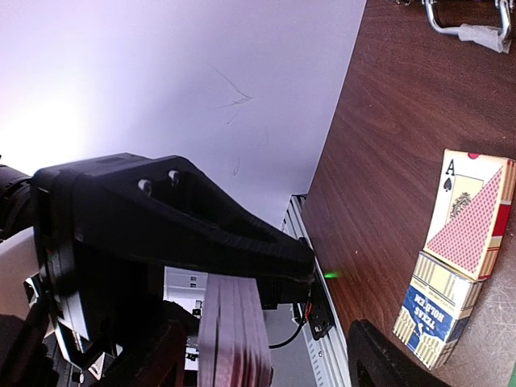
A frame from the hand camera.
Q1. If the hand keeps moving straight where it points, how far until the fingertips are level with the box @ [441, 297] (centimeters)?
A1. 6.9 cm

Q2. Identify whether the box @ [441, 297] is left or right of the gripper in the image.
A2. right

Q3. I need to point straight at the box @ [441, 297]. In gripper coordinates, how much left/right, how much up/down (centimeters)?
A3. 14.6 cm right and 6.6 cm down

